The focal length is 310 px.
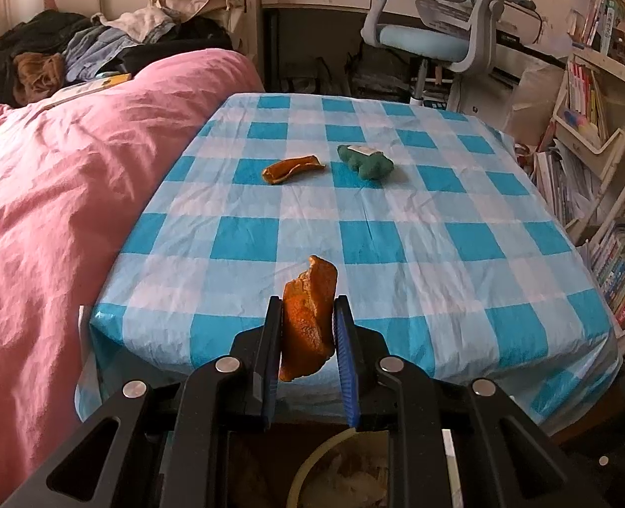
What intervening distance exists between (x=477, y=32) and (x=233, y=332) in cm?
86.6

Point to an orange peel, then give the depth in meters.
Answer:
(307, 318), 0.110 meters

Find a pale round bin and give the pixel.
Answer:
[302, 488]

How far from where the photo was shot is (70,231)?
8.15 inches

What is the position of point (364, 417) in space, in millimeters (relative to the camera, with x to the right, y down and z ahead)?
(13, 41, 68)

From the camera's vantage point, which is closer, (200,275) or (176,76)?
(200,275)

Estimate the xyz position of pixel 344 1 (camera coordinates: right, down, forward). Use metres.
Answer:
(0.122, -0.896, 0.823)

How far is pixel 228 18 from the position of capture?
761mm

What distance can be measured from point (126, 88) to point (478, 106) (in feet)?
3.817

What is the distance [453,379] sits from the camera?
0.632 ft

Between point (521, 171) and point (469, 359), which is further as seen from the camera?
point (521, 171)

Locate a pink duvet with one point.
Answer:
(33, 204)

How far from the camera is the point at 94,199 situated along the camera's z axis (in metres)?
0.239

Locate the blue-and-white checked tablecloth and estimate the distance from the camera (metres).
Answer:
(407,254), 0.261 metres

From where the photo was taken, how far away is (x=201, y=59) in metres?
0.549

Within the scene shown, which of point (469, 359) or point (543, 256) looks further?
point (543, 256)

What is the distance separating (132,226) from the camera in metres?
0.263

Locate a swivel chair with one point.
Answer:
(437,19)

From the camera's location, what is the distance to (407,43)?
2.247 ft

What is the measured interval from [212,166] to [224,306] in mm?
194

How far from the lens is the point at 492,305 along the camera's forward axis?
222 millimetres

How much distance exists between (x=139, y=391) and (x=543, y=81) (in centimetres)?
111.5
